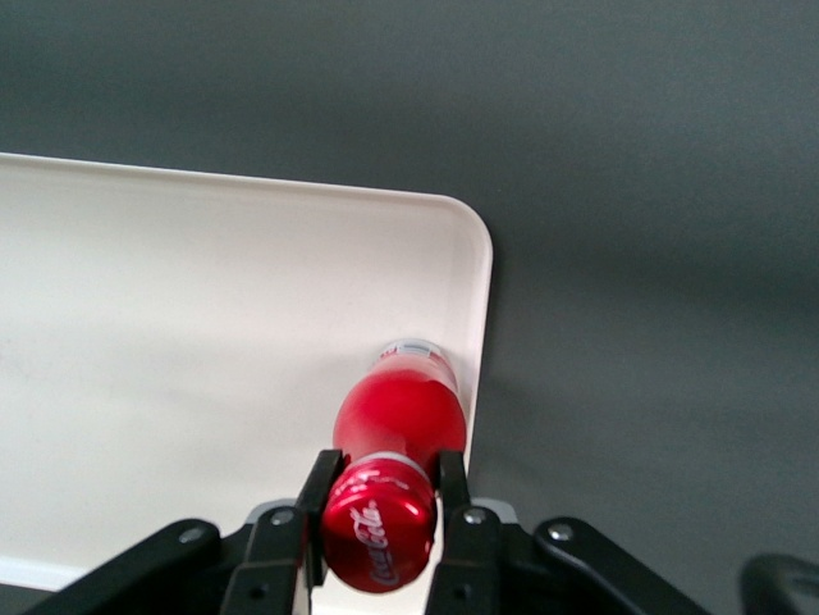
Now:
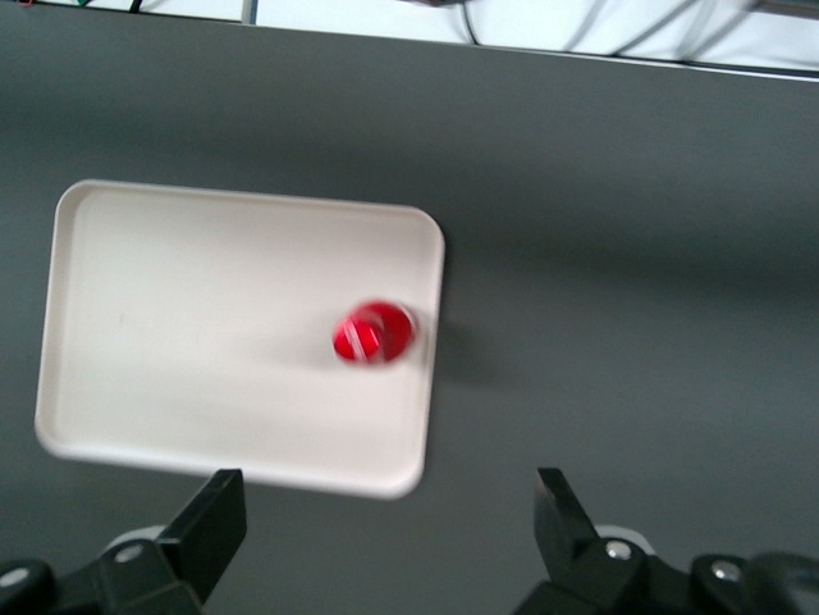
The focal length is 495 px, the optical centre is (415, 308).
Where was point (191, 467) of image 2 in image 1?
hidden
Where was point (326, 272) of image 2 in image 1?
[311, 293]
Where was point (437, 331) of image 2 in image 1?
[478, 386]
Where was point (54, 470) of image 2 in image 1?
out of view
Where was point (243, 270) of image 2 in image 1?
[185, 289]
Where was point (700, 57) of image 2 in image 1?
out of view
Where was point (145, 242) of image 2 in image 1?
[38, 243]
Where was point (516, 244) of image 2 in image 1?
[602, 254]
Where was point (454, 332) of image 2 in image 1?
[506, 388]
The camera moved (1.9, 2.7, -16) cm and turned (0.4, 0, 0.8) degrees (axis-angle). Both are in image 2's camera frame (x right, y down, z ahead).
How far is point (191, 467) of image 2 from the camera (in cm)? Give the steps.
In image 1: hidden, so can't triangulate
Depth ≈ 46.9 cm
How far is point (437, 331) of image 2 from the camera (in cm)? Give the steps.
In image 1: (478, 386)
Lens distortion: small
With the camera's turn undone = (478, 386) rotated by (-0.4, 0, -0.8) degrees = (479, 389)
Shift in y = 389 - 331 = 58 px
Pixels from centre = 389 - 308 = 81 px
Depth = (focal length * move down - pixels from centre * move ahead) / shift = (495 * 2.7 - 81 * (-16)) / 58 = (1336.5 - (-1296)) / 58 = 2632.5 / 58 = 45.4 cm
